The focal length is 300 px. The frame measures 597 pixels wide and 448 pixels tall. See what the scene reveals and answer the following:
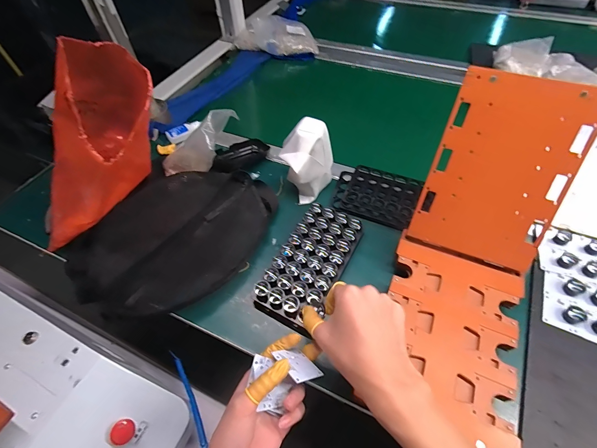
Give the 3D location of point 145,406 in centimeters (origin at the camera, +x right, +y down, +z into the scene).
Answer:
(-22.2, 26.5, 42.9)

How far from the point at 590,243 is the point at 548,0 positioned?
1.04 m

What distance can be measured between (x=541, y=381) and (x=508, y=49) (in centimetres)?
77.7

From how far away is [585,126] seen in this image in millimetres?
348

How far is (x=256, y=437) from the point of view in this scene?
305mm

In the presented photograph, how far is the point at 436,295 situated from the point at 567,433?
18.9 cm

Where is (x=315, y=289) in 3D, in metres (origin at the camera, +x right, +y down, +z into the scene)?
(0.023, 0.090, 0.410)

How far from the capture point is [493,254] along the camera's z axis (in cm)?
40.9

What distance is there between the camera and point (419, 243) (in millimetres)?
451

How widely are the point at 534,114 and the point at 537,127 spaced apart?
16mm

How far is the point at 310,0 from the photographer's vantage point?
1151 millimetres

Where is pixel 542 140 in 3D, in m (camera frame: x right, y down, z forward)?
(0.301, -0.102, 0.365)

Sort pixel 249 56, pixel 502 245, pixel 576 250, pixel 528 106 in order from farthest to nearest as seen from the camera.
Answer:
pixel 249 56 → pixel 576 250 → pixel 502 245 → pixel 528 106

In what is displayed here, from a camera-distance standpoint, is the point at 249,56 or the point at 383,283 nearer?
the point at 383,283

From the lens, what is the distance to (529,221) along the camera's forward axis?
0.39m

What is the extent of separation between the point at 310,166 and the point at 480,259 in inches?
11.35

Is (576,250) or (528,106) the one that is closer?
(528,106)

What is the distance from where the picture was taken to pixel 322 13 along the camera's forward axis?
1227 mm

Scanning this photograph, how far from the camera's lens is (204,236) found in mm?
475

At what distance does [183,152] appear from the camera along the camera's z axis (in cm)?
57.1

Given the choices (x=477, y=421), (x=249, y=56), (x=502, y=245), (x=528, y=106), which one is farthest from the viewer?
(x=249, y=56)

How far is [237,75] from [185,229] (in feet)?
1.74

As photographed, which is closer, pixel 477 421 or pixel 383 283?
pixel 477 421
